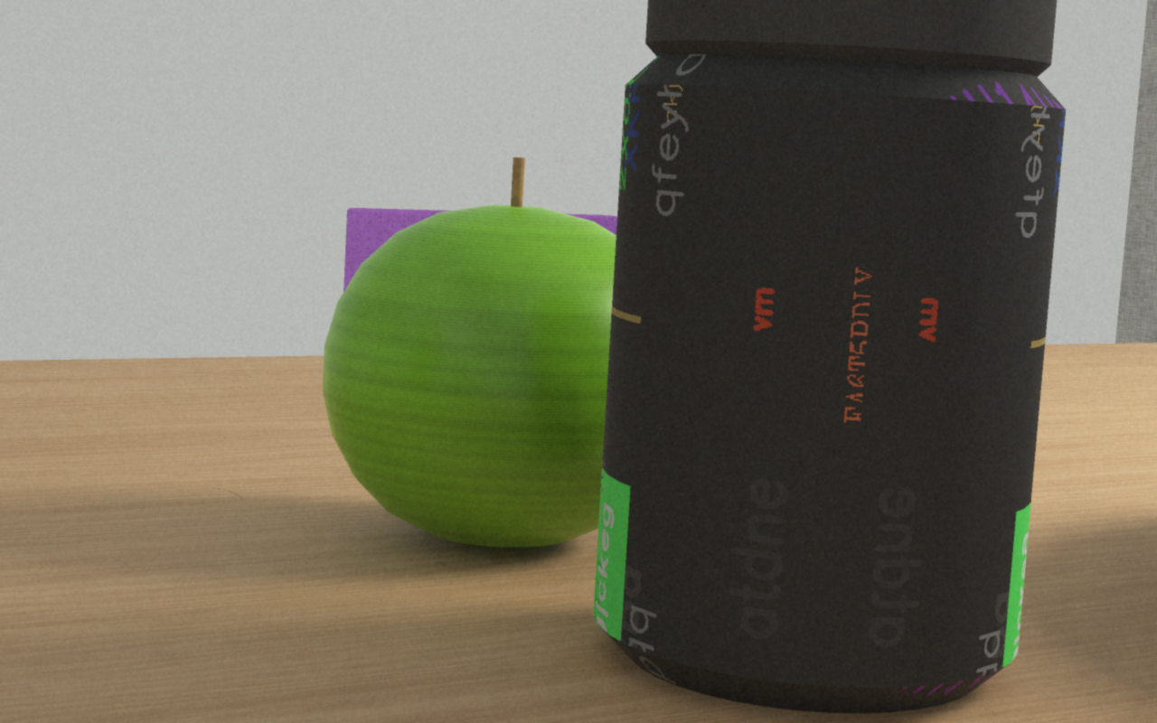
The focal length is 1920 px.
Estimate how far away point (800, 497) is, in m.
0.288
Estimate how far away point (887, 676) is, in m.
0.292
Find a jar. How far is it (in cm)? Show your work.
Position in the image: (828, 347)
Endpoints: (610, 336), (1043, 362)
Size in pixels = √((1043 - 610)² + (362 - 336)²) = 434 px
Real size ≈ 6.9 cm
Depth = focal length · real size / size in pixels = 1920 · 6.9 / 434 = 30.5 cm
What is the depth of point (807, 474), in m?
0.287
